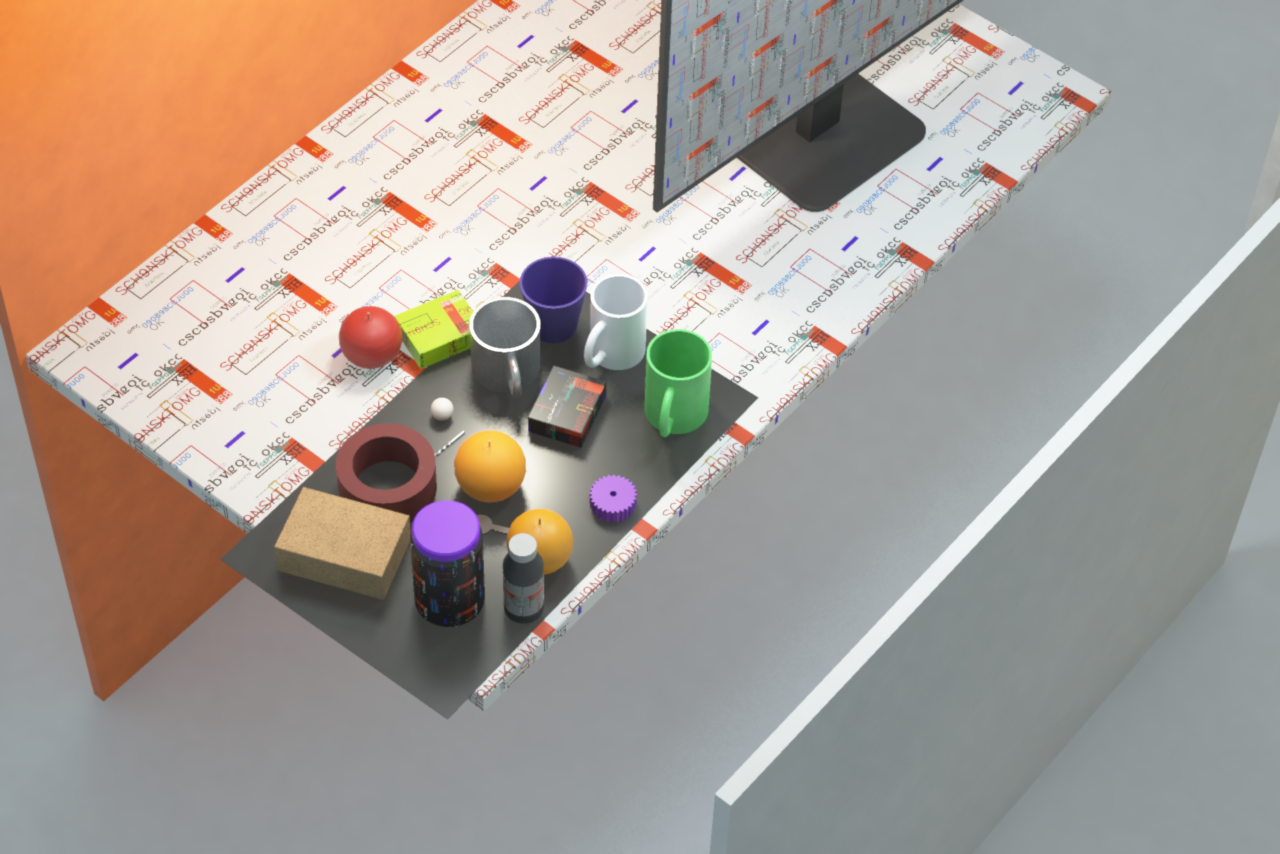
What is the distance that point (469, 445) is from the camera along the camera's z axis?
3109mm

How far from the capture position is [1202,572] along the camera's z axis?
397.5 centimetres

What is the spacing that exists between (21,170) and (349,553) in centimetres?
56.7

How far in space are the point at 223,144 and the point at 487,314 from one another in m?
0.41

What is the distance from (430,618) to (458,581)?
85 mm

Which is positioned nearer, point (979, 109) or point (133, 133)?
point (133, 133)

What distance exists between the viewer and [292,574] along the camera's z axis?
3.08 meters

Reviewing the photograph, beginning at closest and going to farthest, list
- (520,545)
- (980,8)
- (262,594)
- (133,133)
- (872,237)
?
1. (520,545)
2. (133,133)
3. (872,237)
4. (262,594)
5. (980,8)

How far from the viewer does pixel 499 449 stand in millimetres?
3101

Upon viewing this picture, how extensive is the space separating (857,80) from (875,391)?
795 millimetres

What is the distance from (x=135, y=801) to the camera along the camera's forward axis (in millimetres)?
3776

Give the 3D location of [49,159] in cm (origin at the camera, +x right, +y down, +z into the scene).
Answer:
(-66.9, -30.3, 309.6)

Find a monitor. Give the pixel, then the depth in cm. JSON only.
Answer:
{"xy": [781, 93], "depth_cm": 333.9}

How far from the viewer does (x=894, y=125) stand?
138.42 inches

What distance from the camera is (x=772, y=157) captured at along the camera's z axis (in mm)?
3476

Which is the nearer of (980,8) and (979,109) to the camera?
(979,109)

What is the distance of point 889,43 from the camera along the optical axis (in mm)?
3462

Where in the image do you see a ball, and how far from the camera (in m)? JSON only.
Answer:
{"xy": [442, 409], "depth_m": 3.199}

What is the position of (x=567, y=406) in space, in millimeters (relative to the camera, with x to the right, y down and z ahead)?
(-85, -24, 3200)
